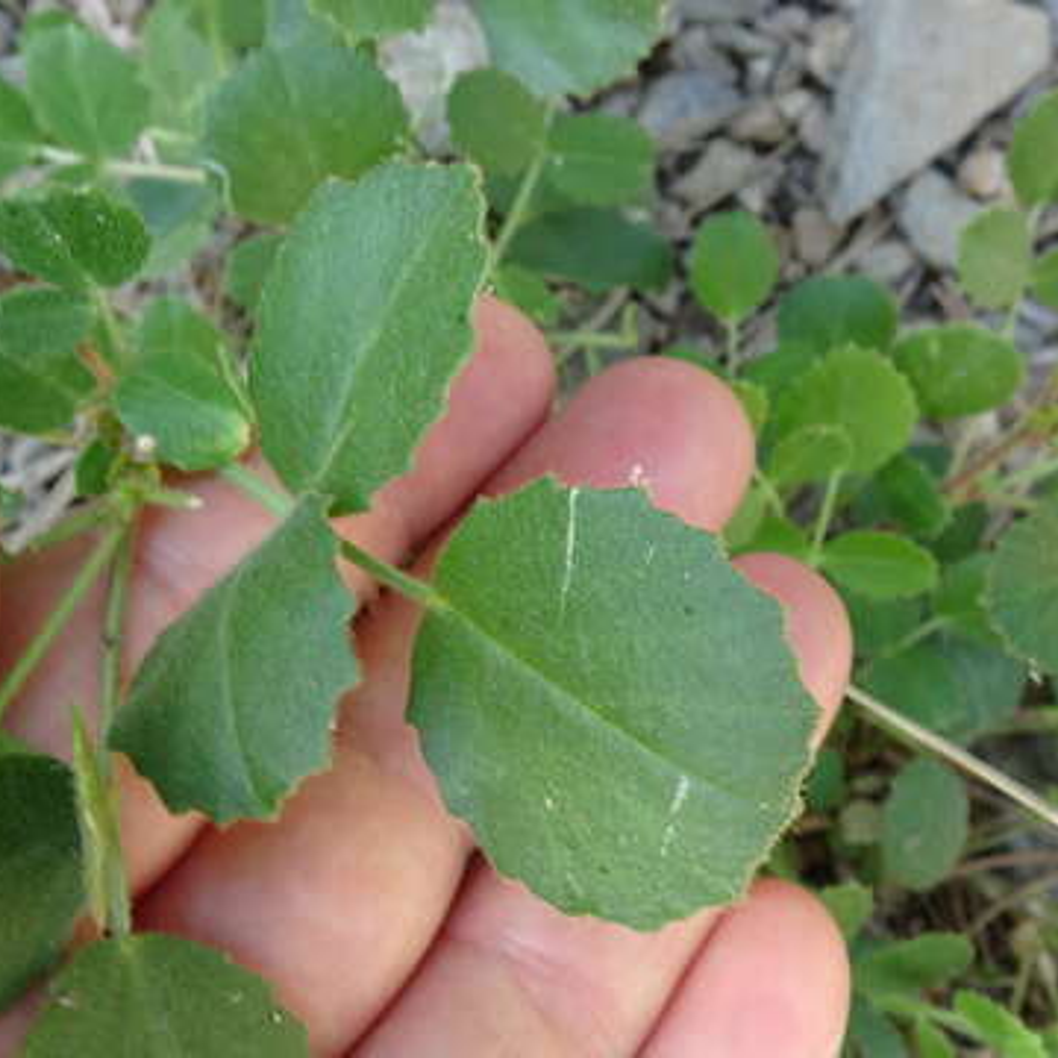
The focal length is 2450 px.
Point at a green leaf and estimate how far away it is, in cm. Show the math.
Pixel: (609, 715)
Edges: (504, 498), (715, 903)
Apparent size = √((715 - 504)² + (903 - 498)²) = 457 px
Physical size ≈ 4.0 cm
Distance = focal length · physical size / apparent size = 2450 · 4.0 / 457 = 21.4 cm
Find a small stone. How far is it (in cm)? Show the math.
Pixel: (689, 107)
Edges: (642, 121), (736, 92)
Apparent size = √((736 - 642)² + (121 - 92)²) = 98 px
Physical size ≈ 1.4 cm
Distance = focal length · physical size / apparent size = 2450 · 1.4 / 98 = 35.0 cm
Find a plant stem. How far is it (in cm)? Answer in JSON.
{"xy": [24, 662], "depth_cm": 23.6}
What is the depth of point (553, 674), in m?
0.213
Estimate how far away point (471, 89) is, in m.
0.276
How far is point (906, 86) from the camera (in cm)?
32.5
